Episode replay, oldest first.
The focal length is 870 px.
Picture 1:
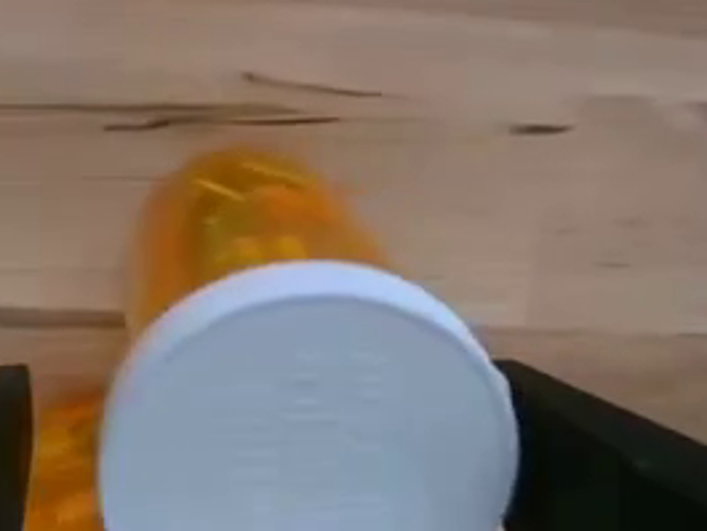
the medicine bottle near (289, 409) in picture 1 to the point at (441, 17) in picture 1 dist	82 mm
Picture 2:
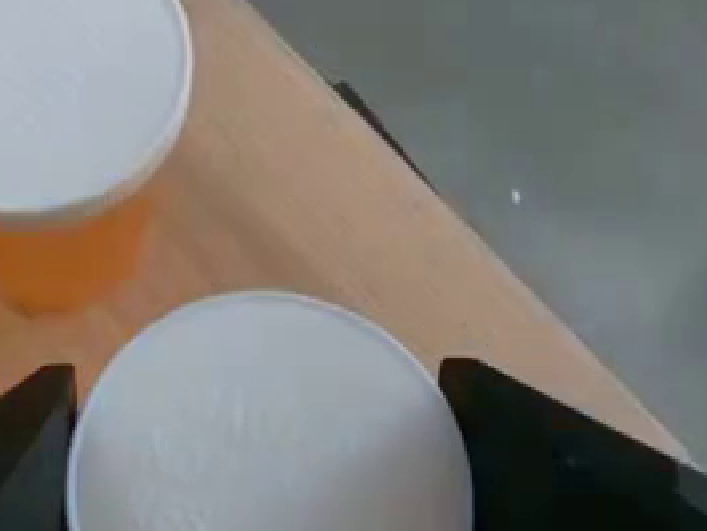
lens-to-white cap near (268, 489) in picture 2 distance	90 mm
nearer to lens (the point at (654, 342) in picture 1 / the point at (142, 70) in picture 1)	The point at (142, 70) in picture 1
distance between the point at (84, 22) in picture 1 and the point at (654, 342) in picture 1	124 mm
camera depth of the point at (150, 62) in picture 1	135 mm
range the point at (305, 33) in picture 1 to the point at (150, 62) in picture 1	25 mm
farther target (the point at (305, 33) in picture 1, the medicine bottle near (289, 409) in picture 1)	The point at (305, 33) in picture 1
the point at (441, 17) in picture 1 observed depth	145 mm
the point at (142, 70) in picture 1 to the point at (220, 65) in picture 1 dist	13 mm
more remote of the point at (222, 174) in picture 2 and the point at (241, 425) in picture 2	The point at (222, 174) in picture 2
